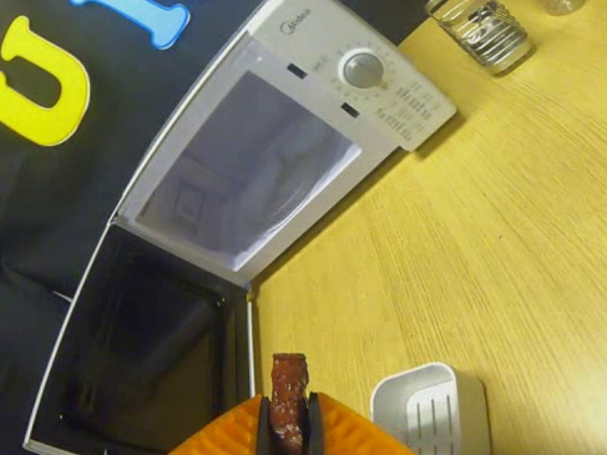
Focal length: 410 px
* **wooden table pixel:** (602, 222)
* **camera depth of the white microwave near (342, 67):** 0.36 m
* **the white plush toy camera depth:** not in this picture
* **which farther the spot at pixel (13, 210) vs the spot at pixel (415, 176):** the spot at pixel (13, 210)
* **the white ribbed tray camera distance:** 0.25 m
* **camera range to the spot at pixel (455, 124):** 0.42 m
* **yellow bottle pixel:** not visible
